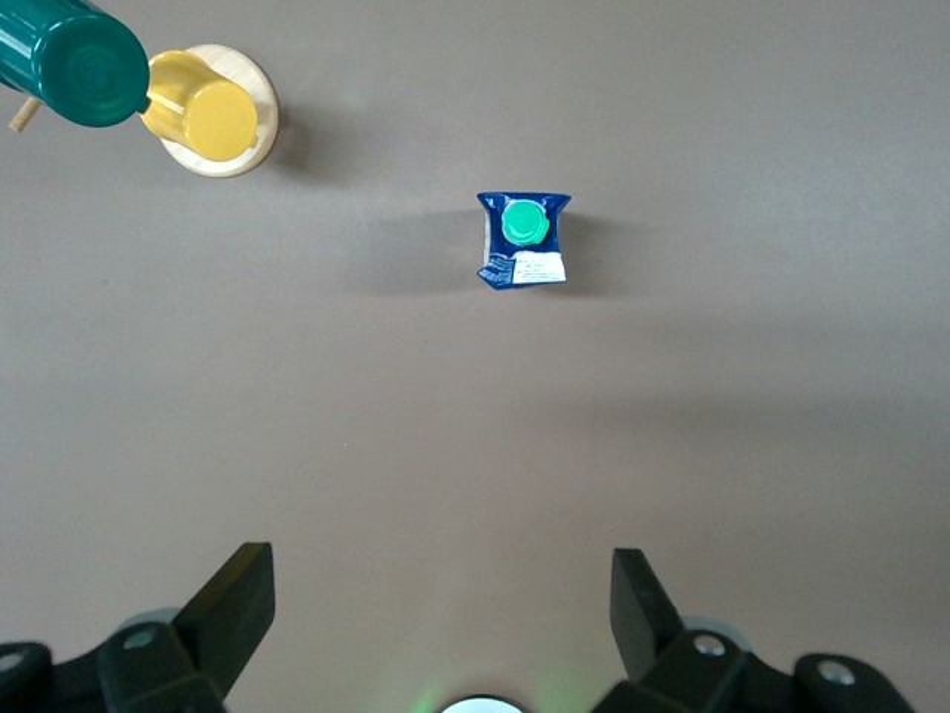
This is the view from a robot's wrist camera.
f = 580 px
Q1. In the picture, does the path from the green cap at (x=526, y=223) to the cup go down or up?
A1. Up

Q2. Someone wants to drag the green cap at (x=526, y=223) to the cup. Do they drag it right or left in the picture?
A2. Left

